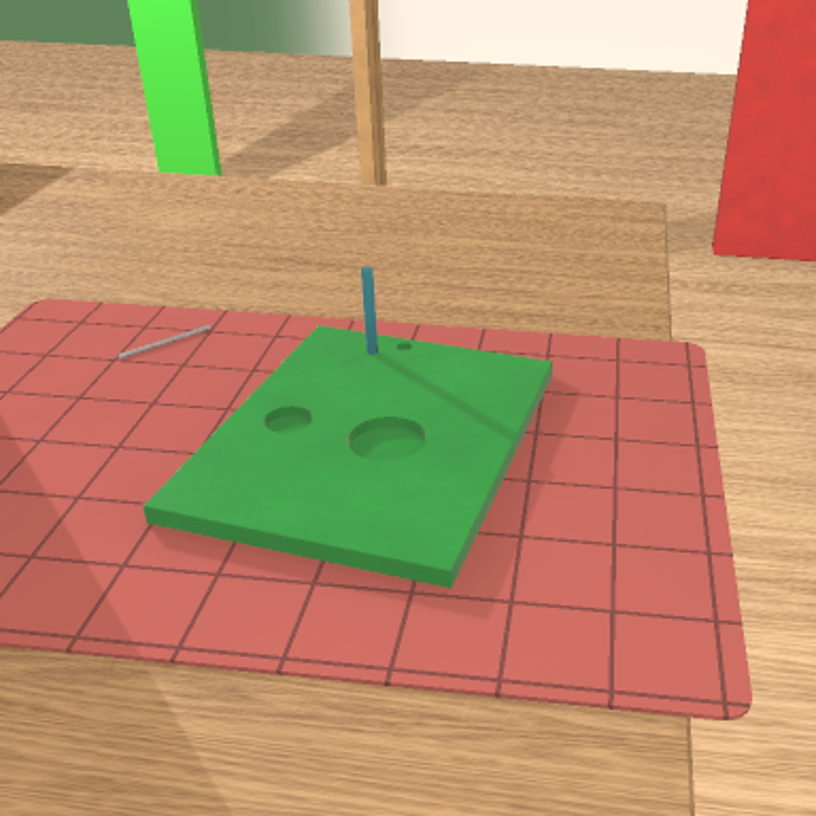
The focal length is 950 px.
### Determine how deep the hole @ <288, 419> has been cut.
0.2 inches.

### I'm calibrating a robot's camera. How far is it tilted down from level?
33°.

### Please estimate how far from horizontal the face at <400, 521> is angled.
0°.

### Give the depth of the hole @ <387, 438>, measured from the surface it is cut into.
0.3 inches.

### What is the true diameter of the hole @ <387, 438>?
1.7 inches.

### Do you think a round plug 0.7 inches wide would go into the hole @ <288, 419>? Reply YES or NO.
YES.

